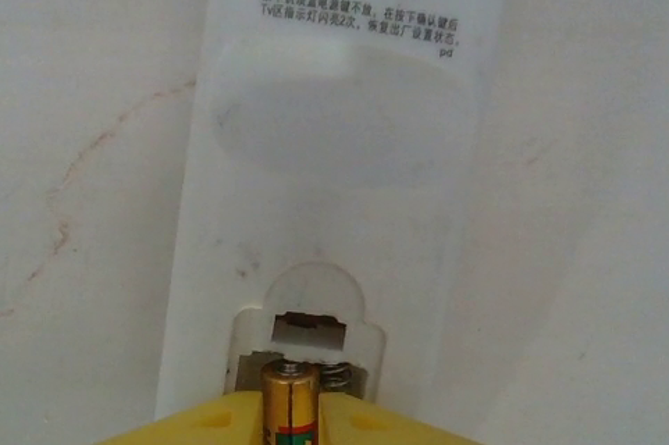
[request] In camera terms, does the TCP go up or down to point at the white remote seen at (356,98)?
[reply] Up.
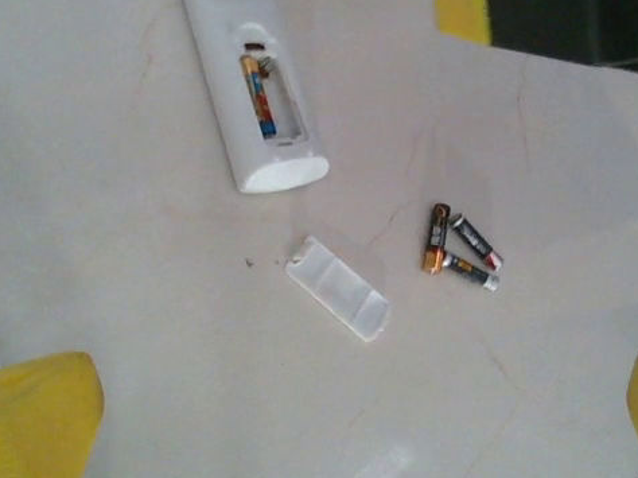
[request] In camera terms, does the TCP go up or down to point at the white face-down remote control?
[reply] Up.
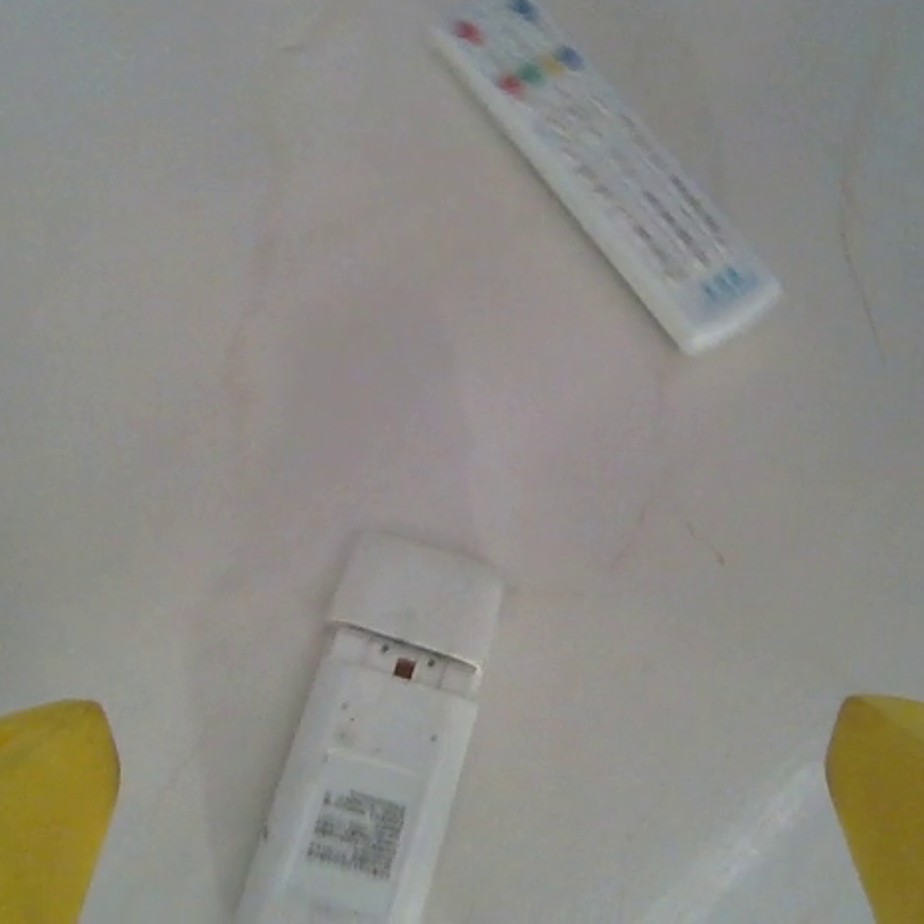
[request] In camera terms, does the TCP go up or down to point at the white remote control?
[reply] Up.
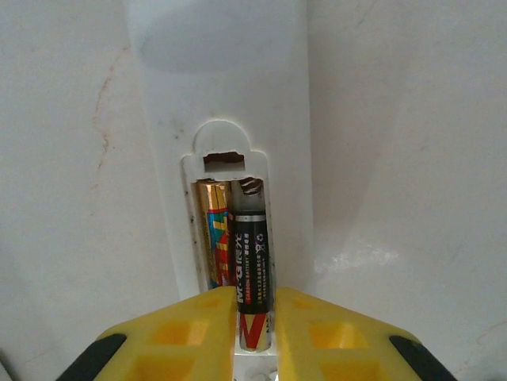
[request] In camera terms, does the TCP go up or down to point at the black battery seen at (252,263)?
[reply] Up.
